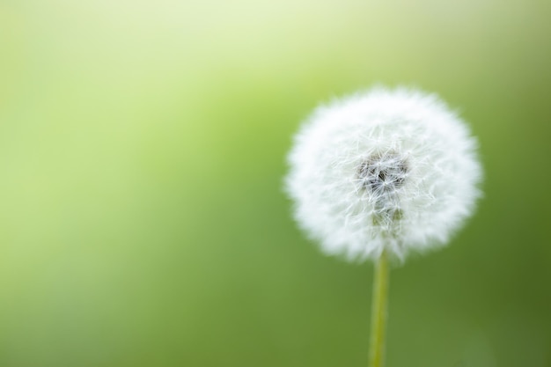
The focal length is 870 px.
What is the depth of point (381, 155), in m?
0.197
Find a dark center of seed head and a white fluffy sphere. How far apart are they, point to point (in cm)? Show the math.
Dark center of seed head: at (383, 172), depth ≈ 19.6 cm
White fluffy sphere: at (383, 174), depth ≈ 19.6 cm
Difference across the image ≈ 0.0 cm
Depth difference = 19.6 - 19.6 = 0.0 cm
Total distance = √(difference across the image² + depth difference²) = √(0.0² + 0.0²) = 0.0 cm
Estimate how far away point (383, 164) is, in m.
0.196
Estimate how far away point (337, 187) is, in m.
0.203
